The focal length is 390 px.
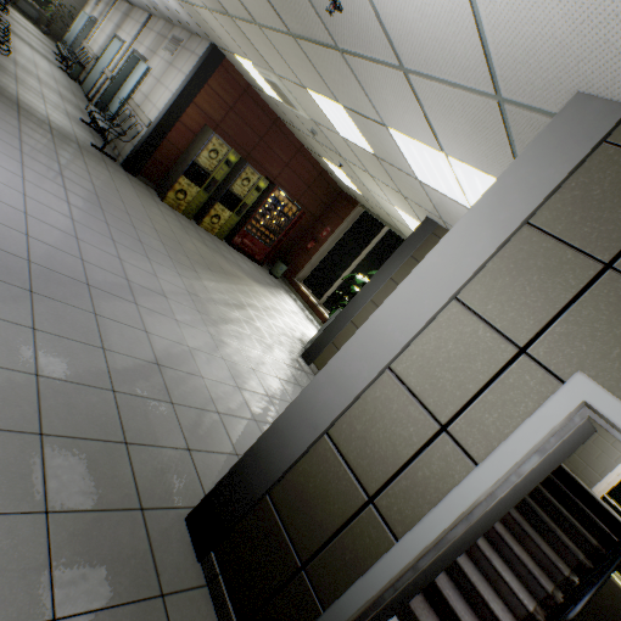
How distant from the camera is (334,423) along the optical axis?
2097 millimetres

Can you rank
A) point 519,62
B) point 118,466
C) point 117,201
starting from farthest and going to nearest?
point 117,201
point 118,466
point 519,62

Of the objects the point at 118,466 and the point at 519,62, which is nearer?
the point at 519,62

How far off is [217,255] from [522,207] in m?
7.66

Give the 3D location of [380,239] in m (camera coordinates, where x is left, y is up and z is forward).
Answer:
(-1.98, 1.96, 10.79)

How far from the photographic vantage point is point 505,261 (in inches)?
73.2

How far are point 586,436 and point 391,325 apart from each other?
3.63 ft

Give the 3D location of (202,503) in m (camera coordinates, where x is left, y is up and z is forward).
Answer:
(0.66, -1.20, 2.43)

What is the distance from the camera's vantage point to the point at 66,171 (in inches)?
249

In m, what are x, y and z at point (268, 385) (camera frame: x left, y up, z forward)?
(0.52, -0.98, 5.04)

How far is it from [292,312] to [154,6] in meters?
8.79

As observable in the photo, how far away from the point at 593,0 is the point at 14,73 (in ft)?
37.0

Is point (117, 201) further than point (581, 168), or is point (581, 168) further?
point (117, 201)

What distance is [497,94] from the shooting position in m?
2.49

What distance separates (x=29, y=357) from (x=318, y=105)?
17.4 feet

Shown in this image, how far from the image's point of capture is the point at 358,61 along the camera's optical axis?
3.71 m

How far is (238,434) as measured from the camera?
366 cm

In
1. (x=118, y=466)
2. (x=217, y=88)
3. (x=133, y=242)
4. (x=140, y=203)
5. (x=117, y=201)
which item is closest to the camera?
(x=118, y=466)

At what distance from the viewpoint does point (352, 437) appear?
201 centimetres

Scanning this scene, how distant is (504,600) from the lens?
3327 mm

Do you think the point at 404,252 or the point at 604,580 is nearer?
the point at 604,580

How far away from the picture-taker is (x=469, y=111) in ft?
9.47

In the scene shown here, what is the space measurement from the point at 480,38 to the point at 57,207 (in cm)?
489
